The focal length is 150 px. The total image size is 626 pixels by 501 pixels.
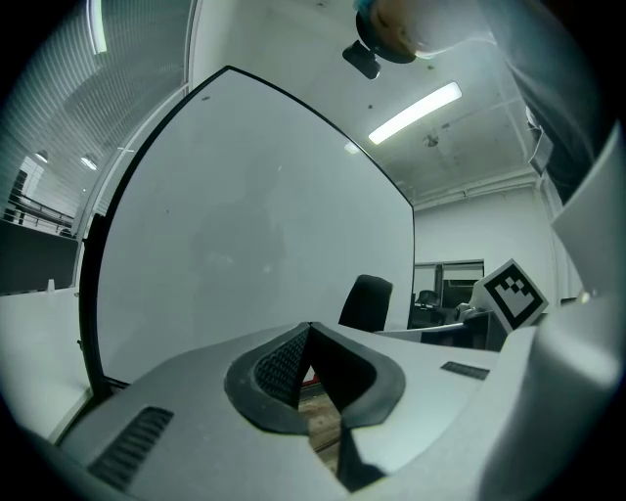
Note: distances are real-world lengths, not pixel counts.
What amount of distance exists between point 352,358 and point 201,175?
330 millimetres

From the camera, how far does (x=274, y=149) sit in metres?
0.299

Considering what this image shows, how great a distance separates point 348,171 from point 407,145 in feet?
6.906

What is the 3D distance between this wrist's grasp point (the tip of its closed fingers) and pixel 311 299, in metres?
0.219

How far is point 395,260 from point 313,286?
0.416 meters

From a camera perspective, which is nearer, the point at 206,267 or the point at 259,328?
the point at 206,267

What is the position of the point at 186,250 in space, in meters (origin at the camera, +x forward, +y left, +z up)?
(0.199, 0.206, -0.001)

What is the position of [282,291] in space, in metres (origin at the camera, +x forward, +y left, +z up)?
(0.285, 0.061, -0.081)

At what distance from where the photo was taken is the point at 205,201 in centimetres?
22.0

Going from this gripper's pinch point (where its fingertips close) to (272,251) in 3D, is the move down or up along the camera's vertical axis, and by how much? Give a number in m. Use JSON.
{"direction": "up", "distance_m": 0.050}

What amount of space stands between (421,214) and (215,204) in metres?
3.151

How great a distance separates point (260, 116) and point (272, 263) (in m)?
0.360

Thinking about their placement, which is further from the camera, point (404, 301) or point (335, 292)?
point (404, 301)

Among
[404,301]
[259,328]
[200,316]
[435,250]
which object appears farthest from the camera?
[435,250]

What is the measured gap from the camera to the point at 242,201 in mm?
256

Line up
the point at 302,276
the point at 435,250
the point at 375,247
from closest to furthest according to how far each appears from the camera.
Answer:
1. the point at 302,276
2. the point at 375,247
3. the point at 435,250

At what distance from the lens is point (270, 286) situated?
27.2 centimetres

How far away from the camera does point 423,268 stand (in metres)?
2.211

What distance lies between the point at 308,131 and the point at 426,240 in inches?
109.54

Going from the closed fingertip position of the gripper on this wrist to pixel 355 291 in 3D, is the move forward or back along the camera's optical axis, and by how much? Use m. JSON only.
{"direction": "forward", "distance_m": 0.073}

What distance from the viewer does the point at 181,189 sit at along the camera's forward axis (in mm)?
196

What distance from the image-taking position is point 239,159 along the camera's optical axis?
0.254 meters

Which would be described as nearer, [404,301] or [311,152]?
[311,152]

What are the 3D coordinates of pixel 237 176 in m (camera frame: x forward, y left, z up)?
(0.252, 0.147, 0.143)

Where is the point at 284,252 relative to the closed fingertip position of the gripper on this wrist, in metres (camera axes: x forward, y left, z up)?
(0.185, 0.066, 0.048)

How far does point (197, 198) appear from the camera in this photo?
0.211 m

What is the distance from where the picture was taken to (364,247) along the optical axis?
1.454 ft
